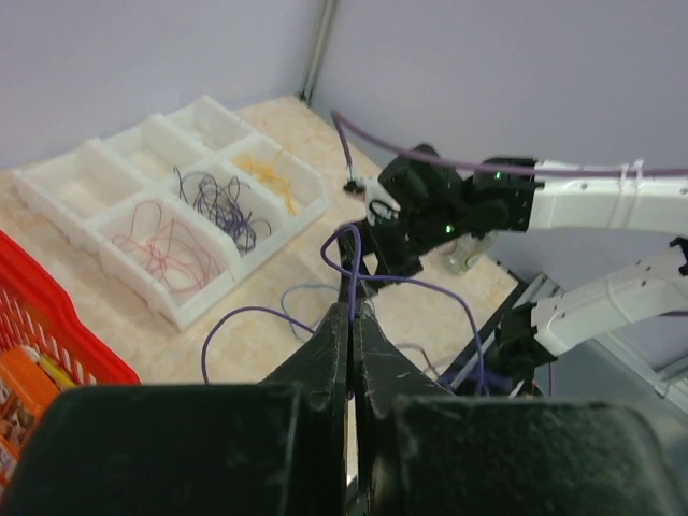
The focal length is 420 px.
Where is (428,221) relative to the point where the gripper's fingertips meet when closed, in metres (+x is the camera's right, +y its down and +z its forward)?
(0.088, -0.060, 0.322)

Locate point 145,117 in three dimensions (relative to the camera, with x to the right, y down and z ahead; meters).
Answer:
(-0.394, -0.273, 0.805)

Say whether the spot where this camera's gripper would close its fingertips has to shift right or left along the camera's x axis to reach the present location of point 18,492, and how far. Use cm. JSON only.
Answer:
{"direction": "left", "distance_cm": 2.5}

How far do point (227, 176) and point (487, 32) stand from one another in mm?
532

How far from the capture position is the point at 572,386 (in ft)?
2.402

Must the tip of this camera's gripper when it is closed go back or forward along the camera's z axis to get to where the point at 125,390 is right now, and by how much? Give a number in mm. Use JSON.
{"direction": "back", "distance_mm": 115}

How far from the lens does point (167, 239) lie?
2.146 feet

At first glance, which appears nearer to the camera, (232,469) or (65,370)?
(232,469)

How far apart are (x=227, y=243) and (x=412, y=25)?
1.925 ft

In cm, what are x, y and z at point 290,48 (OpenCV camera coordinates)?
(-13.5, -48.3, 96.0)

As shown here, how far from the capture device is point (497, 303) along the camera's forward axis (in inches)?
31.75

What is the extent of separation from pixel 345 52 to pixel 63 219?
698 millimetres

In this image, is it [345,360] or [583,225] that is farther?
[583,225]

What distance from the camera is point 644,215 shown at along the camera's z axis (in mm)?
410

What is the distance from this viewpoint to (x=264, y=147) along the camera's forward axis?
781 mm

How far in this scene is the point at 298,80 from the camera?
1.053m

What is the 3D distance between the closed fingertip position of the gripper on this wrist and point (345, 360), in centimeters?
5.4

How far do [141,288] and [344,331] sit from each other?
1.726ft

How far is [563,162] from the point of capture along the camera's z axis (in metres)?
0.770

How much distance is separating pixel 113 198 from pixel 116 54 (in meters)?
0.239

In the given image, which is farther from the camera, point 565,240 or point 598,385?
point 565,240

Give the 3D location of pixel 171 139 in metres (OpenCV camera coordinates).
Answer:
(-0.308, -0.207, 0.722)

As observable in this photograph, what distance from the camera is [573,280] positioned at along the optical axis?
0.865m

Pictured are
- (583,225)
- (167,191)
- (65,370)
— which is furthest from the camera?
(167,191)

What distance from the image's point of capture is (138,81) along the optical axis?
0.740 m

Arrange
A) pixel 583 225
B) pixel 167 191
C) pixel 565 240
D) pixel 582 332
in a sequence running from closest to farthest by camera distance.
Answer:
pixel 583 225
pixel 582 332
pixel 167 191
pixel 565 240
